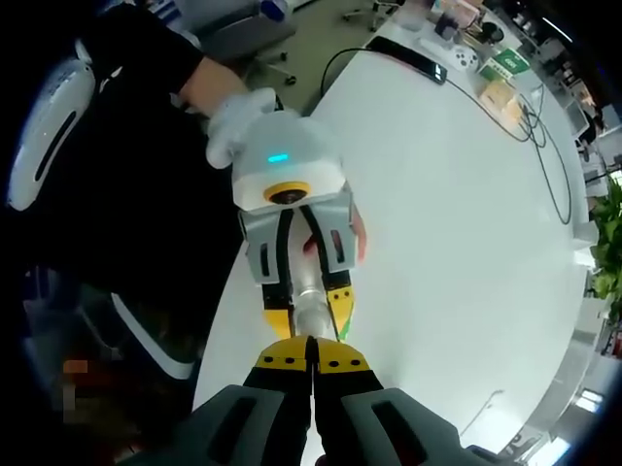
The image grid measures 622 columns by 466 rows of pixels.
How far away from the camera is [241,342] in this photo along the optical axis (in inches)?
9.01

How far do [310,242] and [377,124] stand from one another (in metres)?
0.192

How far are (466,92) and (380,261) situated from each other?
409 millimetres

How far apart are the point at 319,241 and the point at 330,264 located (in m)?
0.021

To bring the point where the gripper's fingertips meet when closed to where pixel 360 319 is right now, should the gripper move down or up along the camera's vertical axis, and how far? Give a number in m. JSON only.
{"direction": "down", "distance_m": 0.041}

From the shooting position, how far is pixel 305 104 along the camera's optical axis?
42.25 inches

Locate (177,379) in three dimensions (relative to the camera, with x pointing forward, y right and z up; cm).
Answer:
(28.0, -30.1, -29.5)

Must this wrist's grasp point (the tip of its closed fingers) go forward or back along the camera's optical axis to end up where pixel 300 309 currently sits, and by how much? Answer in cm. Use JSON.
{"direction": "forward", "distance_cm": 4.0}

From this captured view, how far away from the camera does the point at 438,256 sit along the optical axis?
0.240 m

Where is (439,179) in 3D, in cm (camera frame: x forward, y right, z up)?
(24.6, 16.8, 8.5)

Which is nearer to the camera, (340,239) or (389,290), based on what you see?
(340,239)

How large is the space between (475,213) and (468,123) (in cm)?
17.5

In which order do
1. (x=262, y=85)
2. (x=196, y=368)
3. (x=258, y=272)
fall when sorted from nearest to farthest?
(x=258, y=272) → (x=196, y=368) → (x=262, y=85)

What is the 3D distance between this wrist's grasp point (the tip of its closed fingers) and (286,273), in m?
0.061

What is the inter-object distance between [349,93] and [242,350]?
1.293ft

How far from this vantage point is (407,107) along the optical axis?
0.253 meters

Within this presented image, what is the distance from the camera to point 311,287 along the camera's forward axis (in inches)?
9.15

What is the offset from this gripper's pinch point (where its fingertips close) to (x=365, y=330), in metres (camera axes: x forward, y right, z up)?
(0.104, 0.045, -0.056)

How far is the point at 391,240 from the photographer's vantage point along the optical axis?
9.41 inches

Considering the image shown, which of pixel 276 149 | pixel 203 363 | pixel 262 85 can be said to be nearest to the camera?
pixel 276 149

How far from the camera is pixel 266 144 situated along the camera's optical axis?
0.312 ft

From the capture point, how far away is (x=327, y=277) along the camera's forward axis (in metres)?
0.164

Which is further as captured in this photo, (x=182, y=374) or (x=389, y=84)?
(x=182, y=374)

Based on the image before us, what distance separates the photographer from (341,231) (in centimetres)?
16.7

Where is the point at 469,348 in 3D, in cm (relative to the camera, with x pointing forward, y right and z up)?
(23.2, 24.2, -17.5)

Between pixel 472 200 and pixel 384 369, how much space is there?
0.907 feet

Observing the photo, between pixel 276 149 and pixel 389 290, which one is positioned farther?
pixel 389 290
